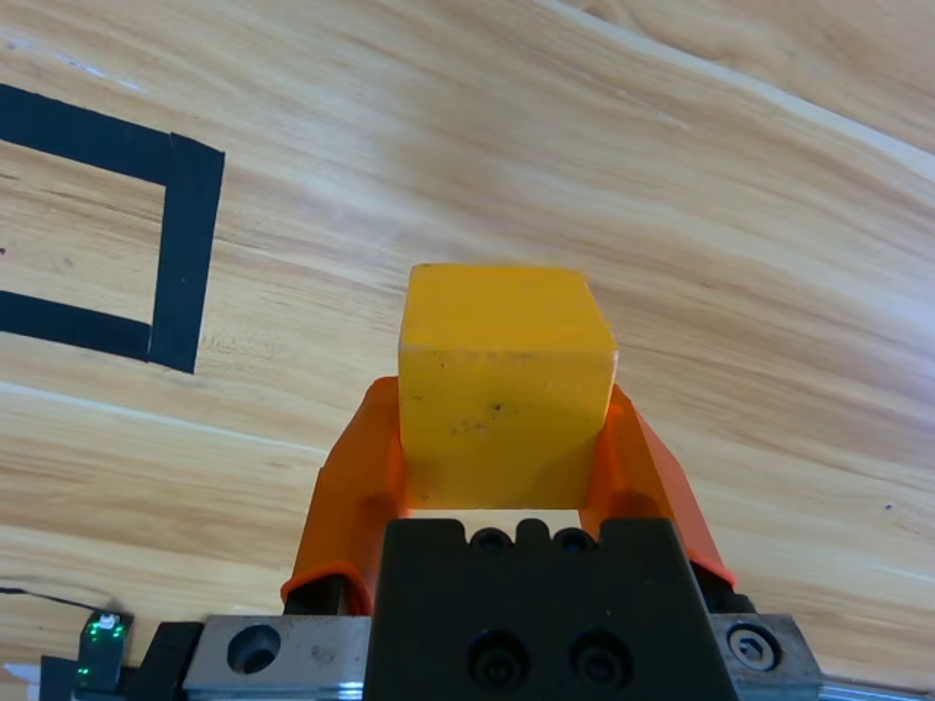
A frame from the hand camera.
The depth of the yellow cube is 4 in.
